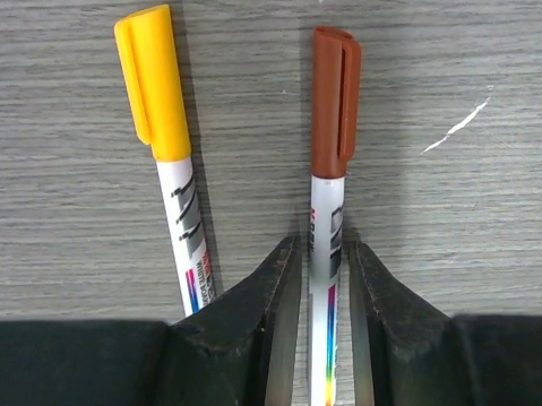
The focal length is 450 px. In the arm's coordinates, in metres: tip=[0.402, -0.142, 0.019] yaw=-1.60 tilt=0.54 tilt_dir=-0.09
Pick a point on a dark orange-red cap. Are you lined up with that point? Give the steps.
Dark orange-red cap: pixel (337, 53)
Spot straight below the gripper: (323, 248)
Error right in the picture ≈ 0.002 m
Error up in the picture ≈ 0.062 m
Picture right, in the arm's axes = (cos(yaw), sin(yaw)) = (cos(-1.60), sin(-1.60)) = (-0.029, -1.000)
Picture up, in the arm's axes = (-sin(yaw), cos(yaw)) = (1.000, -0.029)
Move = error right · picture right + error up · picture up = 0.002 · (-0.029, -1.000) + 0.062 · (1.000, -0.029) = (0.062, -0.004) m
New position = tip + move = (0.402, -0.142) + (0.062, -0.004) = (0.464, -0.146) m
Distance to move = √(0.062² + (-0.004)²) = 0.062 m
Lined up (within 0.02 m)? 0.062 ≥ 0.02, so no
